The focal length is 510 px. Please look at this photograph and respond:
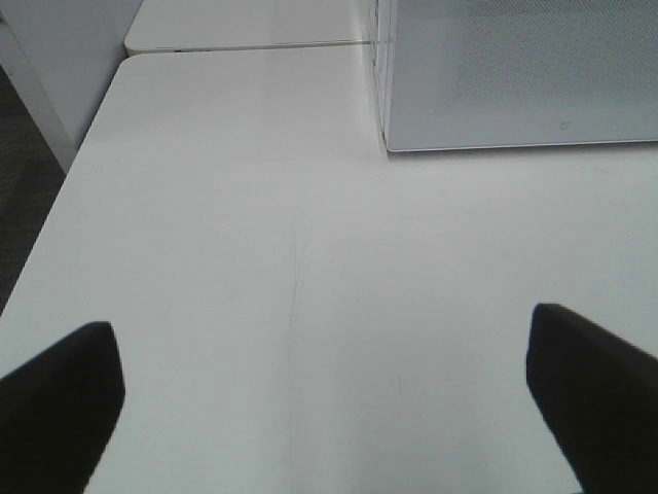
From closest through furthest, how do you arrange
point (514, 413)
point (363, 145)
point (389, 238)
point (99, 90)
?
point (514, 413) → point (389, 238) → point (363, 145) → point (99, 90)

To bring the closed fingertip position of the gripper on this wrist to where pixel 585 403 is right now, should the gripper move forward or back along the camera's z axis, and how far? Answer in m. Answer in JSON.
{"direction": "back", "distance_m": 0.021}

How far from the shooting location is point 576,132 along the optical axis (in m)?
0.517

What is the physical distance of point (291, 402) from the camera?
0.371 metres

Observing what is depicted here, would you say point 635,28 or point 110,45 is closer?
point 635,28

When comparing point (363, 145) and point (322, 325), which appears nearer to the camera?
point (322, 325)

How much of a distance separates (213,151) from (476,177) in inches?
11.32

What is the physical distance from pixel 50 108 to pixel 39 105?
0.012 meters

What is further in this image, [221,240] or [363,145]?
[363,145]

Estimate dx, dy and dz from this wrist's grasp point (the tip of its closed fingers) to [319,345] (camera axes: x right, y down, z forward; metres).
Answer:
(-0.006, 0.064, 0.280)

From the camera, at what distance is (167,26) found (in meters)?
0.797

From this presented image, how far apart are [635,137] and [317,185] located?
0.327 metres

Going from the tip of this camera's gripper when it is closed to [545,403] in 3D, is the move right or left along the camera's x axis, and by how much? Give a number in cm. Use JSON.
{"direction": "right", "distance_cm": 5.0}

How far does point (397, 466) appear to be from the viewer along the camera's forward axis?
33.8cm

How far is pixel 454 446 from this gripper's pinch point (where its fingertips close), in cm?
26.8

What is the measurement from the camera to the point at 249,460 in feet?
1.135

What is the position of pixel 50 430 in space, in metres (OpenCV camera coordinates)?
(-0.050, 0.037, 0.093)

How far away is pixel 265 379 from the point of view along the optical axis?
1.263 feet

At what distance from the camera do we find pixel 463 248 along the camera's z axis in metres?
0.457

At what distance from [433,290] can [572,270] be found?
11.9cm

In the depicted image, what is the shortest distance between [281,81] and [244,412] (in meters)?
0.434

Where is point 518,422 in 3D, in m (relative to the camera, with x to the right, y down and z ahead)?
(0.132, 0.137, 0.354)

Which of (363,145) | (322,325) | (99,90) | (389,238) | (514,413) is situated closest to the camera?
(514,413)

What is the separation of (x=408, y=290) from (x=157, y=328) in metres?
0.211

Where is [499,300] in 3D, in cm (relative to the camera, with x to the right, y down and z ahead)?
(14.2, 6.2, 41.9)

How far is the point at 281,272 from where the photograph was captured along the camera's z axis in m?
0.452

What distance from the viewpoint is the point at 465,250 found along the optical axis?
45.6 cm
